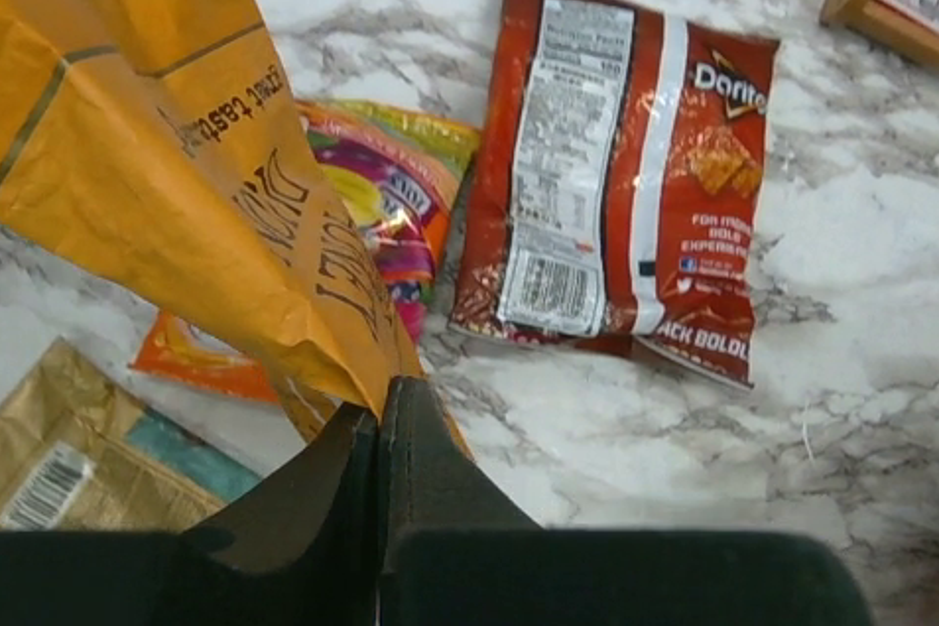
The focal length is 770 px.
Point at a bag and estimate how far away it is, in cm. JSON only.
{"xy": [623, 148], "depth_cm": 42.4}
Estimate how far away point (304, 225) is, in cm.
15.2
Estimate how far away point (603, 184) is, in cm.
41.9
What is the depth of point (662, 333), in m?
0.40
